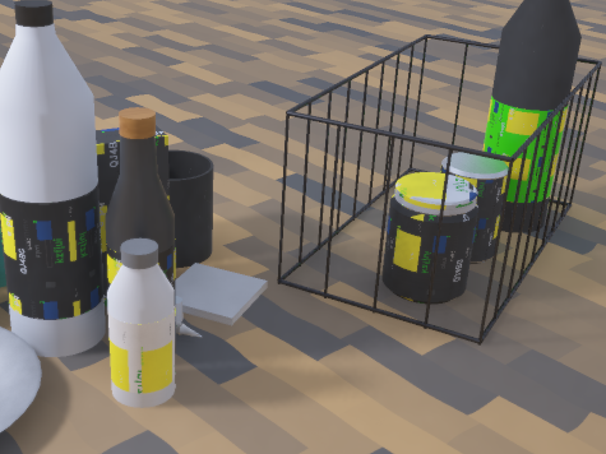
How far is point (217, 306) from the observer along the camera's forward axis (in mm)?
893

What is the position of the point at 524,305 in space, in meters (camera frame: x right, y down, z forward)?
(0.231, 0.082, 0.951)

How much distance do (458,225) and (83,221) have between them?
0.367m

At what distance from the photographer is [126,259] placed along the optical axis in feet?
2.320

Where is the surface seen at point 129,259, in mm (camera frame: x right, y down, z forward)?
(-138, 26, 706)

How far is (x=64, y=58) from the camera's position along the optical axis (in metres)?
0.730

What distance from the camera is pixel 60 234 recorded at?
0.761 m

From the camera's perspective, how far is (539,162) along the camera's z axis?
1.075 metres

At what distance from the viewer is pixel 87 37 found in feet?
6.132

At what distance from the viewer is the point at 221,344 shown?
847 millimetres

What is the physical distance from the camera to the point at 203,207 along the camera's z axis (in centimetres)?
96.8
